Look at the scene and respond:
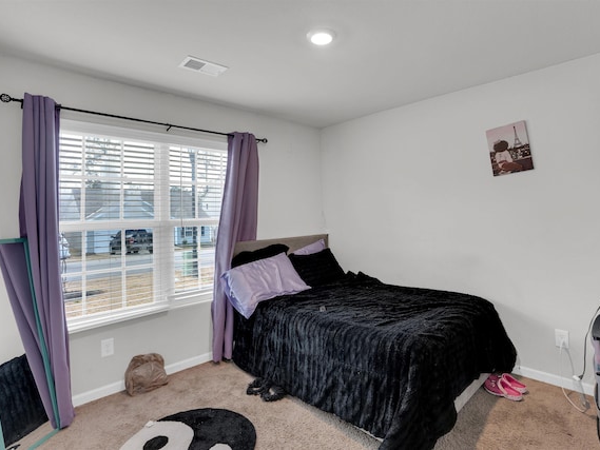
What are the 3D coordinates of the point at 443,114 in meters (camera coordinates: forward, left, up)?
(2.92, -1.26, 0.97)

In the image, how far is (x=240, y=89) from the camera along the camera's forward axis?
107 inches

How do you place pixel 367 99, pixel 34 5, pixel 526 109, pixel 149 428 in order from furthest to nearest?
1. pixel 367 99
2. pixel 526 109
3. pixel 149 428
4. pixel 34 5

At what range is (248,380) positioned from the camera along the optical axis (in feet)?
8.69

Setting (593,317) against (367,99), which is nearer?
(593,317)

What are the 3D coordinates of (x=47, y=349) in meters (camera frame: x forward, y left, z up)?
(2.12, 1.54, -0.76)

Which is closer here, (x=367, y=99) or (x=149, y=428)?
(x=149, y=428)

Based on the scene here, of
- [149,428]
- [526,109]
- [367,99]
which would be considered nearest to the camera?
[149,428]

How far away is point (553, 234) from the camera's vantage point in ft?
7.79

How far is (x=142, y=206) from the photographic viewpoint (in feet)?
8.93

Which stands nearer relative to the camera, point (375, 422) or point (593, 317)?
point (375, 422)

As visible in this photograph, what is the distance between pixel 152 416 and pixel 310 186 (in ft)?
8.60

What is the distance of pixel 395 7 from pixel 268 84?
1.21 metres

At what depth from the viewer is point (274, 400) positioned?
2.32 metres

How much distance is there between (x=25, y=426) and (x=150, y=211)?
1.52 m

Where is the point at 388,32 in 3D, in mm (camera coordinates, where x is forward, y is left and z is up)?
(1898, -502, 1091)

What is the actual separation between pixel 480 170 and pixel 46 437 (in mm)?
3476

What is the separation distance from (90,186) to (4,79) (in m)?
0.76

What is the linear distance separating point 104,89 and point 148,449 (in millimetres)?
2374

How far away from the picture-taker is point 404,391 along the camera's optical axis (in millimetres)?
1731

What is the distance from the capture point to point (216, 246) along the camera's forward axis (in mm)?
3032

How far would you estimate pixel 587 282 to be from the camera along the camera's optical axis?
224cm

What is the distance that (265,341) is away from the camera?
2607mm
